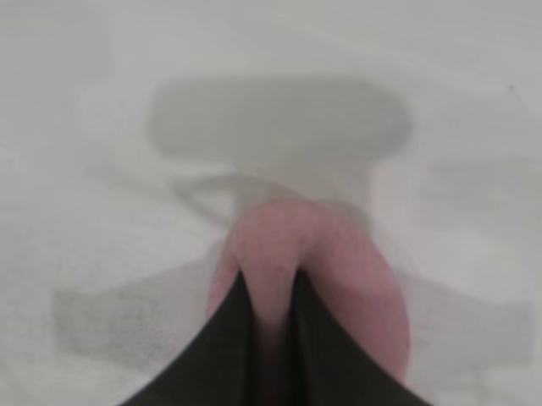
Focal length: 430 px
the spot at (2, 213) vs the spot at (226, 359) farther	The spot at (2, 213).
the spot at (187, 378) depth estimate	0.072 metres.
lens-to-spot at (359, 368) distance	0.077 metres.
camera-to-spot at (333, 341) distance	0.087 metres.
range the spot at (205, 360) to the spot at (333, 341)	0.025 metres.
